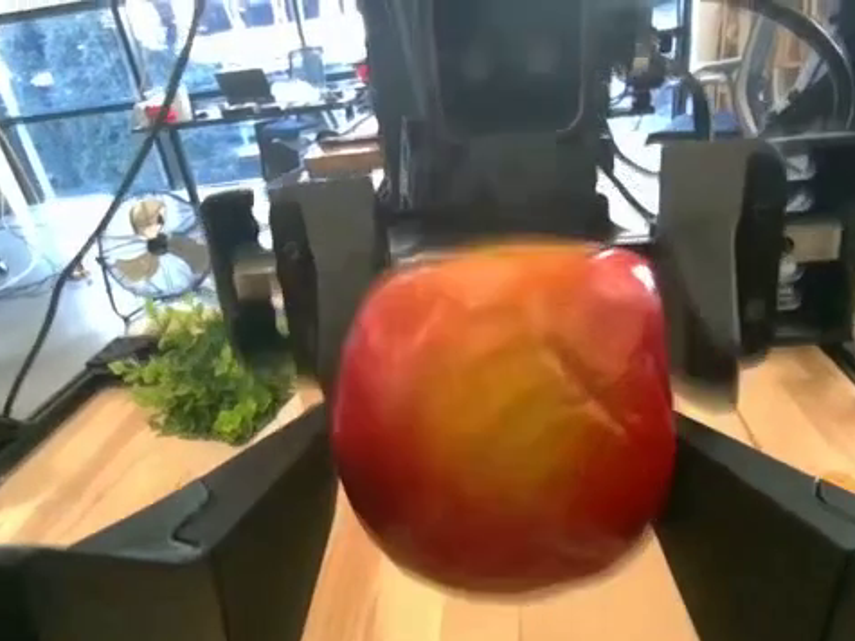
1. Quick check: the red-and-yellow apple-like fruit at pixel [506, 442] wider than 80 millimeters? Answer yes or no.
no
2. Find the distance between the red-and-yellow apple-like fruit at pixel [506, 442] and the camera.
82 millimeters
